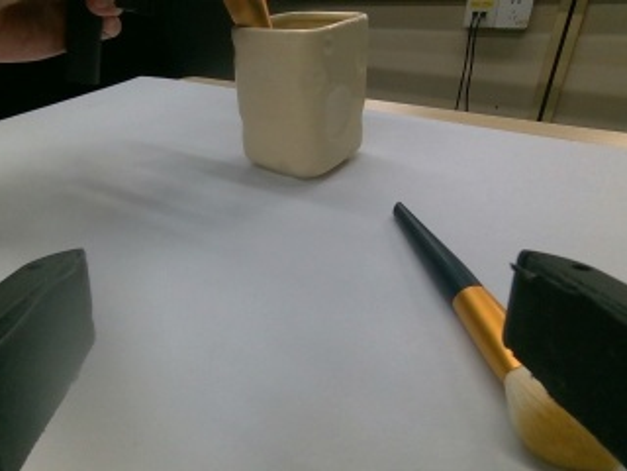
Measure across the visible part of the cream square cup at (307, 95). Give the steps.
Actual size ≈ 9.8 cm
Opposite edges: (238, 95), (365, 95)
Size in pixels = 365 − 238 = 127 px
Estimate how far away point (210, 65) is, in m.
1.270
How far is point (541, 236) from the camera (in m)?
0.249
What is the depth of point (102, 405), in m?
0.177
